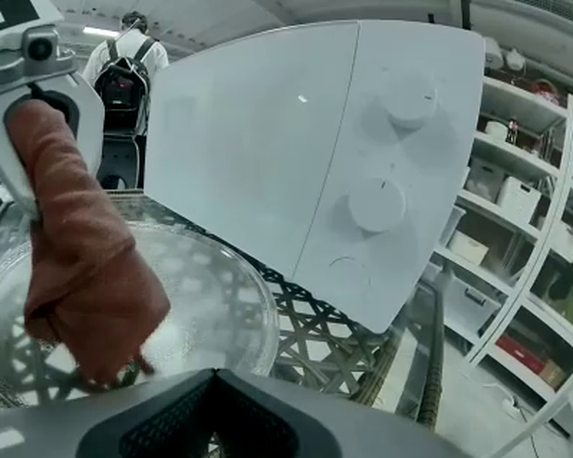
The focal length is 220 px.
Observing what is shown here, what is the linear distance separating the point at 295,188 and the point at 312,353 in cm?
14.4

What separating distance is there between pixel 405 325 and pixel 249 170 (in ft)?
0.852

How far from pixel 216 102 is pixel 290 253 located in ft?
0.660

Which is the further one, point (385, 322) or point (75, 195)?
point (385, 322)

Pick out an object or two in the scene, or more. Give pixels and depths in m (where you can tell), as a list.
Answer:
- cloth (84,262): 0.066 m
- plate (191,290)

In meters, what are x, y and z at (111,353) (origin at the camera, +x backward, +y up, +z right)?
(-0.071, -0.061, -0.083)

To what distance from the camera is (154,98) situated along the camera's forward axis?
321mm

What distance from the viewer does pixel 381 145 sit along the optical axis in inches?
6.38

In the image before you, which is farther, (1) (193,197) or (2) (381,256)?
(1) (193,197)

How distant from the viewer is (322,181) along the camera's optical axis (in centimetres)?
19.0

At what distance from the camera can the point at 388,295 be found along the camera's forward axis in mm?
165

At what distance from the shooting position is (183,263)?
0.215 metres

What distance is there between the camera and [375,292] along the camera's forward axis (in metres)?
0.170

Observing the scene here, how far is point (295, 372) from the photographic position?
141 millimetres

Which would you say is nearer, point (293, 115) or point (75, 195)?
point (75, 195)

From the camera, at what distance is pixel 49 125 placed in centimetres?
6.7

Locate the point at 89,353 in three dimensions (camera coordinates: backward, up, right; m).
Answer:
(-0.065, -0.061, -0.094)

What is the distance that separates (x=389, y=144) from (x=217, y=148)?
0.185 m
